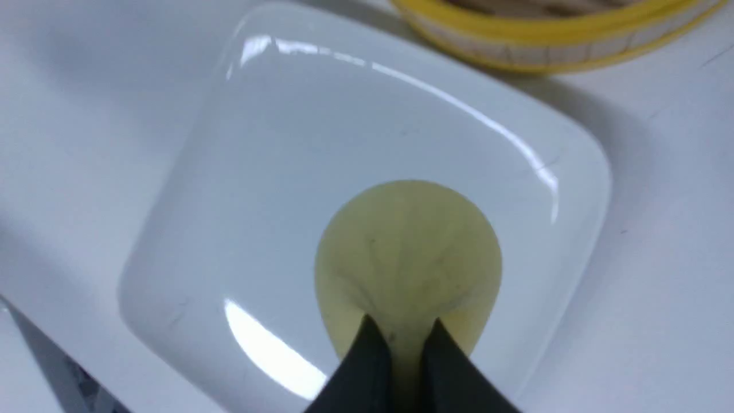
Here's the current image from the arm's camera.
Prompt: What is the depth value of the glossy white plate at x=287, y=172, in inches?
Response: 12.6 in

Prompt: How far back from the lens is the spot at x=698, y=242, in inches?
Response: 9.8 in

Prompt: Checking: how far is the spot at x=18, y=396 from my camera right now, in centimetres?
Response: 40.4 cm

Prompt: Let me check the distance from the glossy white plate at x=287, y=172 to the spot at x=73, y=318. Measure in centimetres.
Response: 20.2 cm

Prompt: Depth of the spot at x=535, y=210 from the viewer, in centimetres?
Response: 26.4 cm

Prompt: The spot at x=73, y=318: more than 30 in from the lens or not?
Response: no

